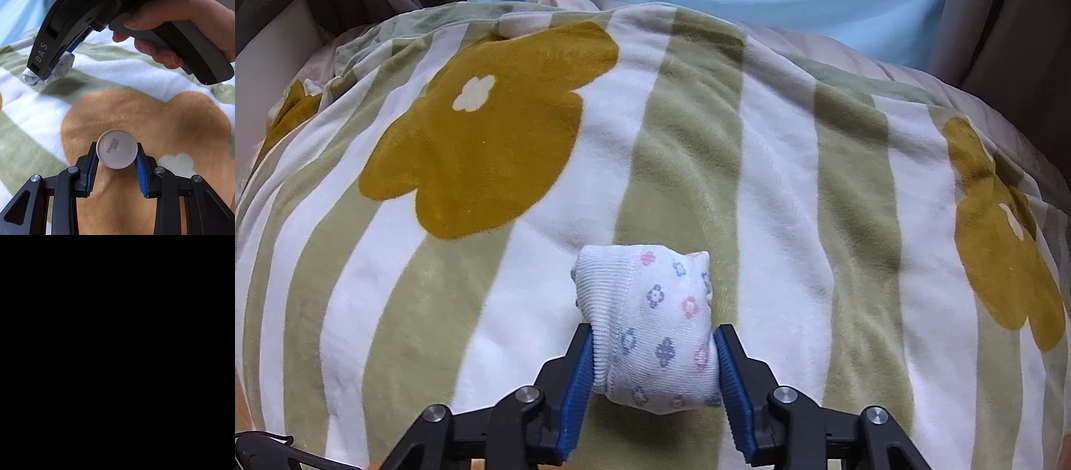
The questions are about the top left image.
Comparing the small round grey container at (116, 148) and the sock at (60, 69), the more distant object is the sock.
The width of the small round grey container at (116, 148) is 0.034 metres.
